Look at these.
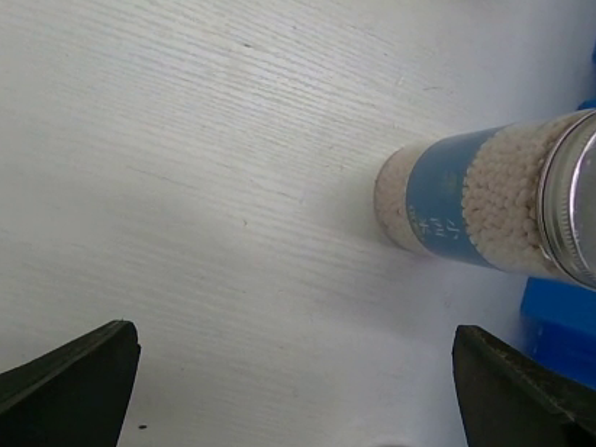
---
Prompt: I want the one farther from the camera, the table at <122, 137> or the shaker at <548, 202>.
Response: table

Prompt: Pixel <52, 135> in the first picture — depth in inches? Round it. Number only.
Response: 10

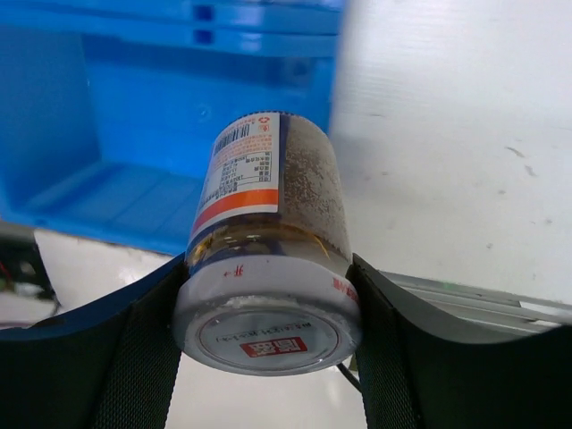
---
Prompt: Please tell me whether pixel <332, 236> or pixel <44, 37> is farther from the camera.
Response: pixel <44, 37>

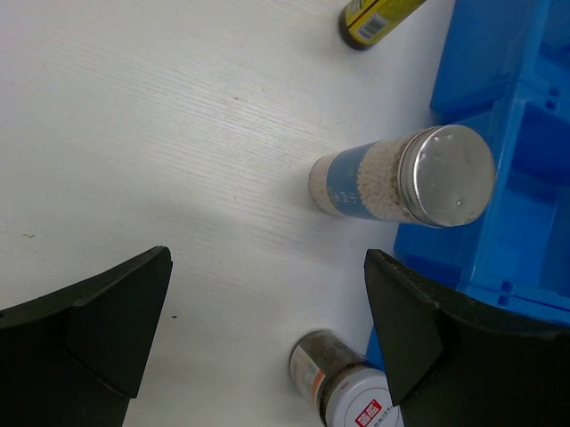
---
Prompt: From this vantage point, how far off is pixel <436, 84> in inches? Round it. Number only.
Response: 14

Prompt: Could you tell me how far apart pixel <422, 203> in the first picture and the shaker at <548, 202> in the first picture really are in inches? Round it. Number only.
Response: 3

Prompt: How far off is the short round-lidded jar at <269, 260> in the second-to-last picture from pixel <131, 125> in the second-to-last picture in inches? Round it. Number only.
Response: 11

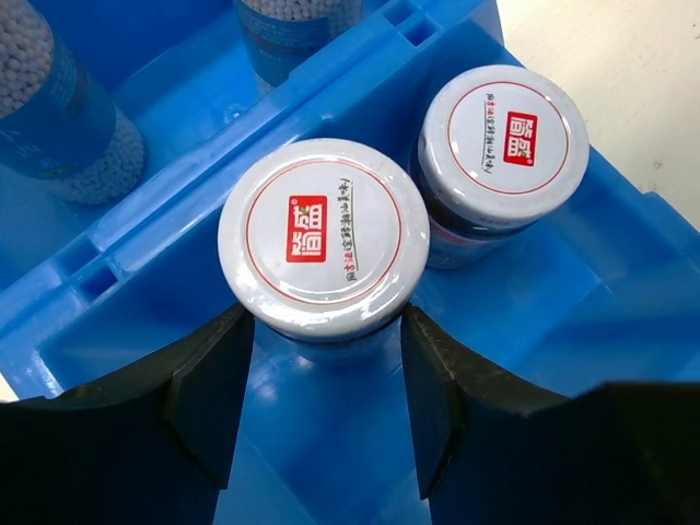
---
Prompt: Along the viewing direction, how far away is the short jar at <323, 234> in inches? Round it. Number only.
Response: 4

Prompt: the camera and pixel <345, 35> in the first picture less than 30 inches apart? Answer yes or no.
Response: Yes

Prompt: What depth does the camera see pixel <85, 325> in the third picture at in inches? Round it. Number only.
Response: 3

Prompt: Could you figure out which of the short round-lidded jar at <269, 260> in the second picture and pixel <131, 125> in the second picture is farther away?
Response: pixel <131, 125> in the second picture

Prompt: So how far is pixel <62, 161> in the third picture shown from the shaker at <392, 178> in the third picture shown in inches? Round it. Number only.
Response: 9

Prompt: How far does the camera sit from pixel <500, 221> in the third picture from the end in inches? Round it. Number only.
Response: 12

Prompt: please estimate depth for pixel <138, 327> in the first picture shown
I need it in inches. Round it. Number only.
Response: 11

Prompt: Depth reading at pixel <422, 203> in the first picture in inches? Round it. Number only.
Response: 10

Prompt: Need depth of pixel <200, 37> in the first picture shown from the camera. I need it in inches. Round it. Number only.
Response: 11

